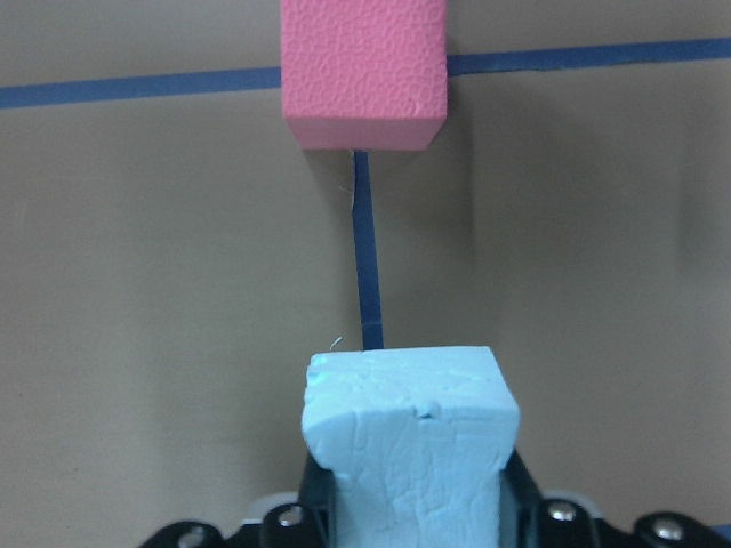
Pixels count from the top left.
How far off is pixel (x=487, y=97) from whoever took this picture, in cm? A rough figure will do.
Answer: 25 centimeters
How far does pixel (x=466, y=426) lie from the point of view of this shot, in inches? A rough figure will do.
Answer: 5 inches
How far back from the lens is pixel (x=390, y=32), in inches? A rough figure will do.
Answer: 7 inches
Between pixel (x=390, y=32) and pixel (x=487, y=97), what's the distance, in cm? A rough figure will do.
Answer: 8 centimeters
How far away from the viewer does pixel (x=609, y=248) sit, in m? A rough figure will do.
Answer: 0.26 meters
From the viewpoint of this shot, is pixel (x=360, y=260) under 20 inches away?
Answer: yes
